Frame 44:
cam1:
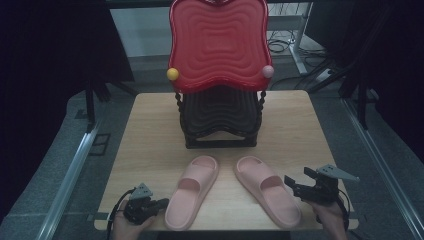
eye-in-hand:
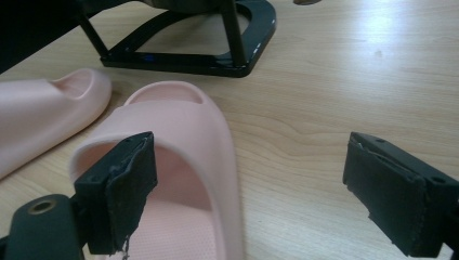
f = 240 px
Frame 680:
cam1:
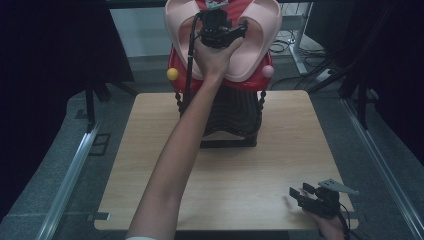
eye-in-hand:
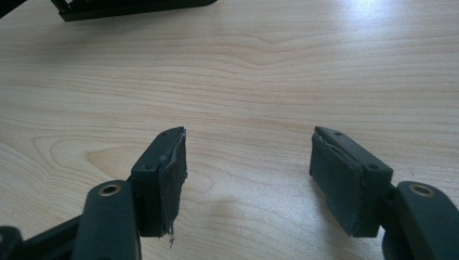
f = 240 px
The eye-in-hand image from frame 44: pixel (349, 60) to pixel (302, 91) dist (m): 0.07
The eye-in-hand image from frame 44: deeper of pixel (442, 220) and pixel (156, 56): pixel (156, 56)
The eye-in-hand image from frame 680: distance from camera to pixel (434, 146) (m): 0.11
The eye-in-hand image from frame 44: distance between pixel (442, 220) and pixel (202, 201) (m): 0.15
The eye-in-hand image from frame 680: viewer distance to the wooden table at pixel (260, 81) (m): 0.16
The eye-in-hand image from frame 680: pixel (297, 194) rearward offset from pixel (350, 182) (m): 0.04
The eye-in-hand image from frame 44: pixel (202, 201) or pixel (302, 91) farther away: pixel (302, 91)
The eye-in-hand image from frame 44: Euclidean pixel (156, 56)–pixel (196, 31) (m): 0.10
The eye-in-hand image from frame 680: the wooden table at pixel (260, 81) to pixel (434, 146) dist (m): 0.10
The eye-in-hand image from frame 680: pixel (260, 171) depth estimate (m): 0.13
